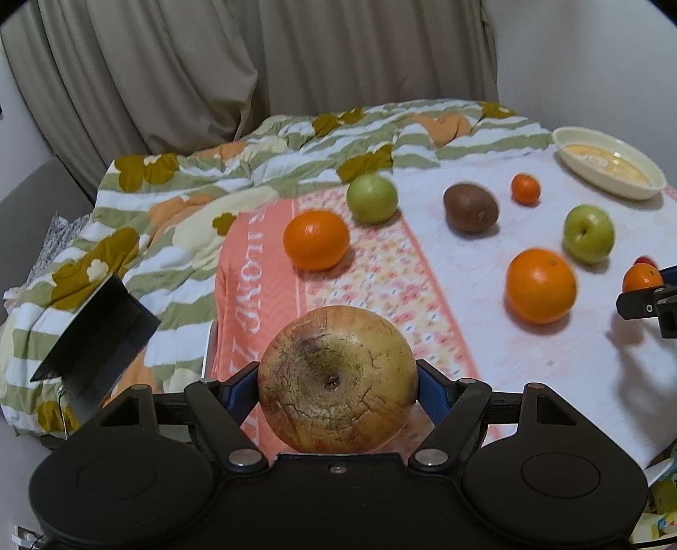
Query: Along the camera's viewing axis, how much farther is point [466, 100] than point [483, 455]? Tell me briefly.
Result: Just about 1.022m.
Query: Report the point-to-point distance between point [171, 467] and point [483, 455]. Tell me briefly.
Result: Roughly 0.068m in a straight line.
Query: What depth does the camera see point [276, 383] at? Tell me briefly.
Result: 0.122m.
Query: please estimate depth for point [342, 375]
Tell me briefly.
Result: The depth is 0.118m.
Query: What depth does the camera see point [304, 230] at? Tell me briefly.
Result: Depth: 0.262m.
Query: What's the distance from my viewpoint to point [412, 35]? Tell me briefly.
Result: It's 1.052m away.
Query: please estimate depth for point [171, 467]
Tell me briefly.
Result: That's 0.053m.
